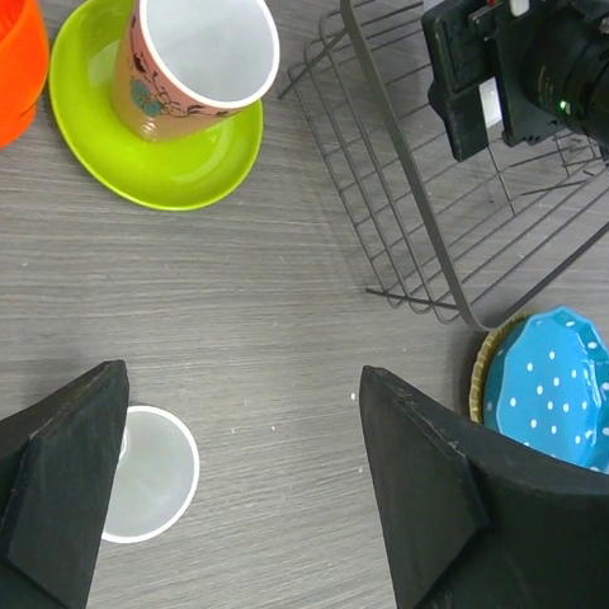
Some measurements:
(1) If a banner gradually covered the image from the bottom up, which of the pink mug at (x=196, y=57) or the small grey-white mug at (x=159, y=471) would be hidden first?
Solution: the small grey-white mug
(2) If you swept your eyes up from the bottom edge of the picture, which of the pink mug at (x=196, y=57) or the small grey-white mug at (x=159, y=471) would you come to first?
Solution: the small grey-white mug
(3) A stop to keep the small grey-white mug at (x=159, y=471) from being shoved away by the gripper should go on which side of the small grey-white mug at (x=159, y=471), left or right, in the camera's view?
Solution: left
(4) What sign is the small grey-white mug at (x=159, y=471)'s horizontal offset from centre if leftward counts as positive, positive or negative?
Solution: positive
